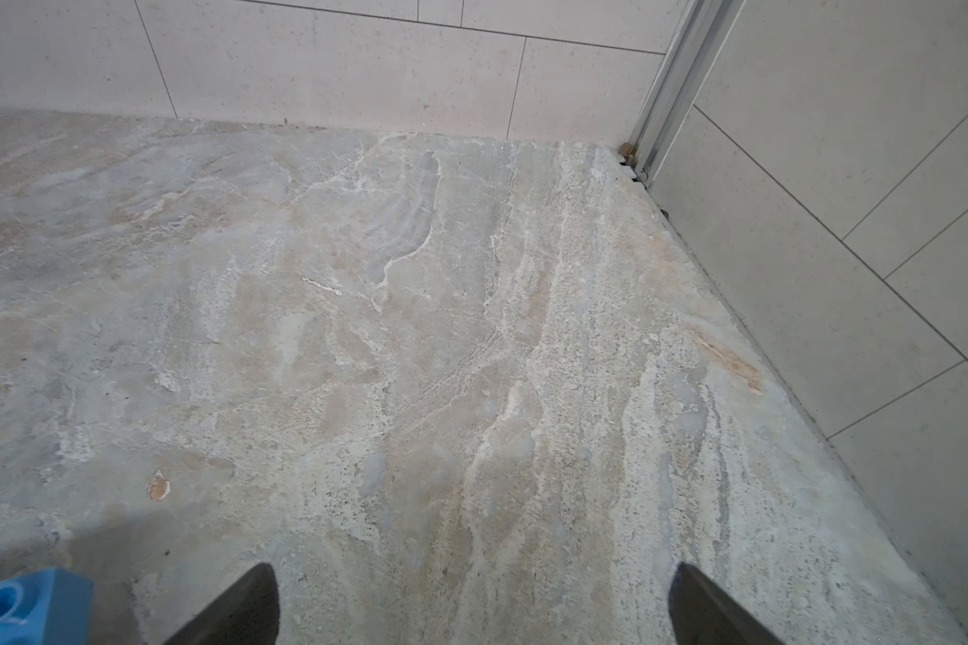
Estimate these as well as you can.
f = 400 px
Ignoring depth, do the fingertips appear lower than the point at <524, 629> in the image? No.
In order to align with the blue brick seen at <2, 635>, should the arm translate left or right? The answer is left.
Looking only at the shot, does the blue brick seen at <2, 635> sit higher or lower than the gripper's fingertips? The blue brick seen at <2, 635> is lower in the shot.
